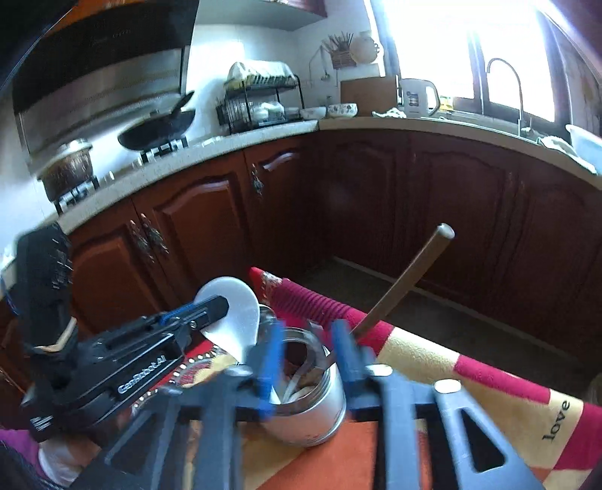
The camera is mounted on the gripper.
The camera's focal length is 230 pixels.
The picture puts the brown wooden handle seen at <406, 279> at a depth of 8 centimetres.
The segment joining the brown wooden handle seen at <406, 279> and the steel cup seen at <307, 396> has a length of 13 centimetres.
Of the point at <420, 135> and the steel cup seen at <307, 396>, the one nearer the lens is the steel cup seen at <307, 396>.
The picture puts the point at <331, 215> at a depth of 113 centimetres.
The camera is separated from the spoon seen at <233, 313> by 18 centimetres.
